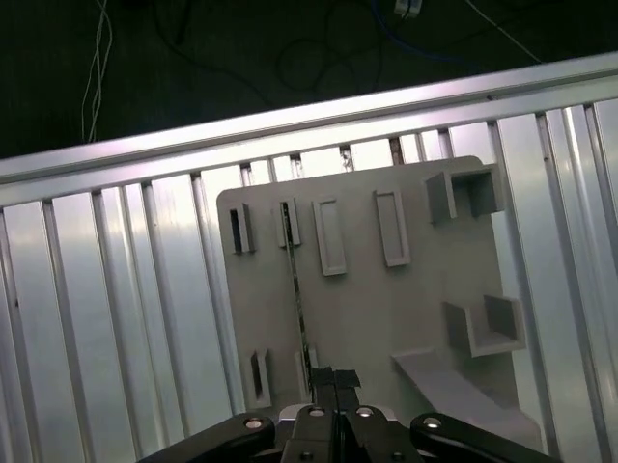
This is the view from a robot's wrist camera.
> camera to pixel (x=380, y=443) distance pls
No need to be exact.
About 10 cm from the camera.
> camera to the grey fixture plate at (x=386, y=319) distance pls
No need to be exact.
About 29 cm from the camera.
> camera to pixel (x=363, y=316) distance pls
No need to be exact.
About 29 cm from the camera.
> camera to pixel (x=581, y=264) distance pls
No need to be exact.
About 30 cm from the camera.
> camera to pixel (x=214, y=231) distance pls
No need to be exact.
About 30 cm from the camera.
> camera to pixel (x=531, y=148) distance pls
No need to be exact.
About 30 cm from the camera.
